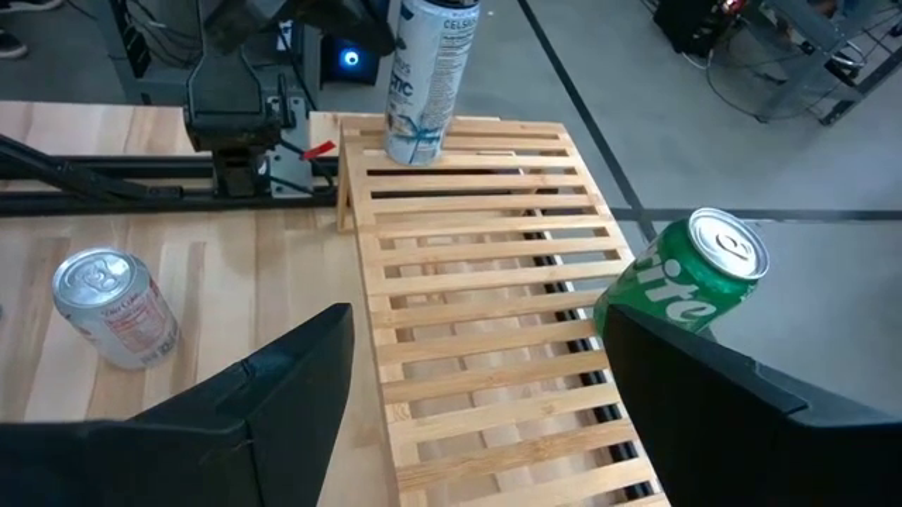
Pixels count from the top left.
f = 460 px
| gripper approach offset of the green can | 160 mm |
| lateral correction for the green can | 141 mm right |
